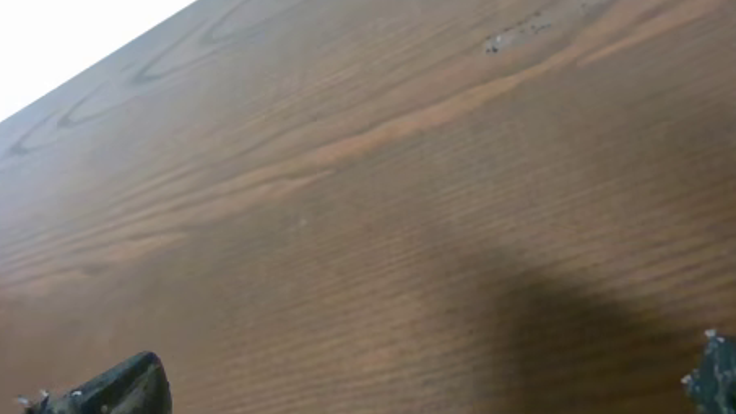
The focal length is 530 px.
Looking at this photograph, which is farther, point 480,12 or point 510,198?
point 480,12

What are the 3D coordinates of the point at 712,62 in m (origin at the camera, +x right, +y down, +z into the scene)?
(0.143, -0.060, 0.205)

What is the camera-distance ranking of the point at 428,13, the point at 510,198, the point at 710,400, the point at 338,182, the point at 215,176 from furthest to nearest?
the point at 215,176 → the point at 428,13 → the point at 338,182 → the point at 510,198 → the point at 710,400

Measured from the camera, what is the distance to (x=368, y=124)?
0.306 metres

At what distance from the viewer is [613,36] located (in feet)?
0.796

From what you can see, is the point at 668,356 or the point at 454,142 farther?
the point at 454,142

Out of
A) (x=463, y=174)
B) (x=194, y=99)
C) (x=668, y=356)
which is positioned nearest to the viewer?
(x=668, y=356)

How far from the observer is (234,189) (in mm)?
341

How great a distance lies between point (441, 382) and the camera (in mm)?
195

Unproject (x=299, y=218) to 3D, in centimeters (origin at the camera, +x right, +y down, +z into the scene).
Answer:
(-3.6, 0.6, 29.1)

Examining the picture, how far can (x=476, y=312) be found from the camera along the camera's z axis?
20.2cm

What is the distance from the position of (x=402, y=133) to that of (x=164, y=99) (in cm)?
28.1

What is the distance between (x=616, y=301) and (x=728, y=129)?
81 millimetres

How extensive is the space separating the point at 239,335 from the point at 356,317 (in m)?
0.069

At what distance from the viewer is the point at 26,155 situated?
1.945 feet

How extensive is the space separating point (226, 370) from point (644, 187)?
0.203 m

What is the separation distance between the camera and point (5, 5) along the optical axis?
1.988ft

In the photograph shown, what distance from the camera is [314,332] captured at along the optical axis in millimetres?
242

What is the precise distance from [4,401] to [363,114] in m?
0.283

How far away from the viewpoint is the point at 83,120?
55.8 centimetres

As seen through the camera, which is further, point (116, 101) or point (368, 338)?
point (116, 101)

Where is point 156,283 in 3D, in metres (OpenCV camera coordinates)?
(-0.126, 0.046, 0.329)

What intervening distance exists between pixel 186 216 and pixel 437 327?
0.210m
